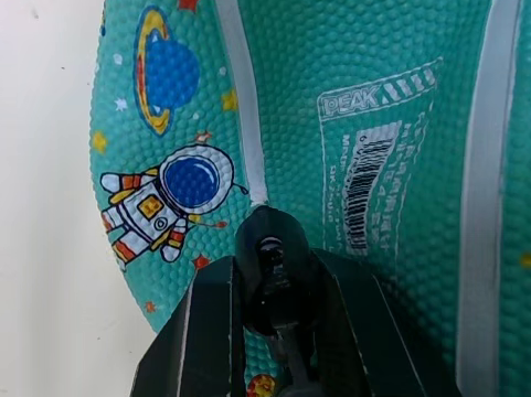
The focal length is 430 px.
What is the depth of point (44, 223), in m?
0.15
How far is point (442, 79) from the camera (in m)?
0.09
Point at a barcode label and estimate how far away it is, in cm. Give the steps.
Position in the image: (375, 143)
Edge pixels: (347, 243), (379, 126)
Apparent size = √((379 − 347)² + (243 − 126)²) = 121 px
Actual size ≈ 2.8 cm
Distance = focal length × actual size ÷ apparent size = 430 × 2.8 ÷ 121 = 10.0 cm
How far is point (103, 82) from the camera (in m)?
0.11
